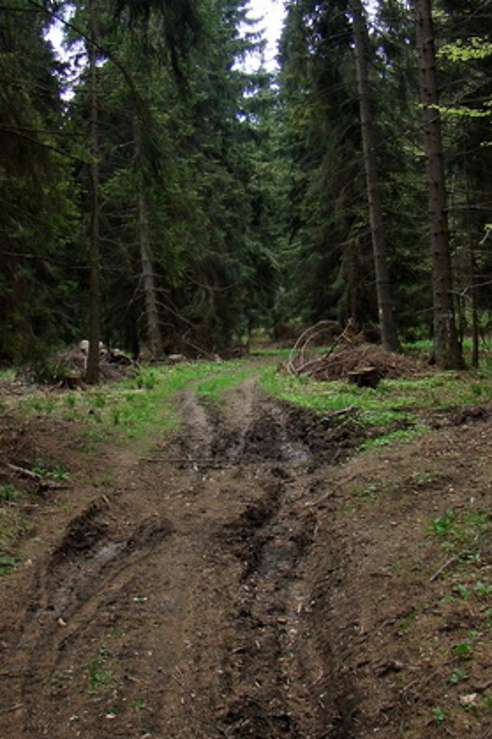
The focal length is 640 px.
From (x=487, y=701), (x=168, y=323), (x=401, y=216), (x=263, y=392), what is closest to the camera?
(x=487, y=701)

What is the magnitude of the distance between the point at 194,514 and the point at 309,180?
1776 cm

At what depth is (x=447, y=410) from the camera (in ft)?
31.4

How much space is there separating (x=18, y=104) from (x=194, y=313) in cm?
1697

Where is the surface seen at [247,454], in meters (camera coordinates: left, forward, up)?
(-0.02, 9.58, -1.22)

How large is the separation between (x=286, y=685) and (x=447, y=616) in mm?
1075

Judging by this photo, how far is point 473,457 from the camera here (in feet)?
23.0

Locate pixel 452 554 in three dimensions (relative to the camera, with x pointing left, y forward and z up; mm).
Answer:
(-1508, 4929, -1345)

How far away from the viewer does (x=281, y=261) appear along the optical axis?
32.0m

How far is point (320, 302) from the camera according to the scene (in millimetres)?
22869

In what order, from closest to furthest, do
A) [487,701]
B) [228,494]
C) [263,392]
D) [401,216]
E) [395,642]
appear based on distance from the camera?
[487,701]
[395,642]
[228,494]
[263,392]
[401,216]

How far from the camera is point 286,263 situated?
92.7ft

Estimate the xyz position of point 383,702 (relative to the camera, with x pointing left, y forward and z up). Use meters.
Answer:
(-0.74, 3.68, -1.78)

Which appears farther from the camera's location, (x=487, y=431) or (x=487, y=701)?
(x=487, y=431)

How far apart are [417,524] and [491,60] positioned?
45.0 feet

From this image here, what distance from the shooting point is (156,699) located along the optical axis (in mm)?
3833

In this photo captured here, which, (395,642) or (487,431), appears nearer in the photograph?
(395,642)

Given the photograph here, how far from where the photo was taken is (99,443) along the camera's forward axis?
9.78 meters

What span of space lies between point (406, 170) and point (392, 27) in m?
3.72

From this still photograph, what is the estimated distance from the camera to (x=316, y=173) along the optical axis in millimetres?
19720

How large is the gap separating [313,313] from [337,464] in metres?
15.6

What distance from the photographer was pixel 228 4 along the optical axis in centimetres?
2535

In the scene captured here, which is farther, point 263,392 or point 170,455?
point 263,392
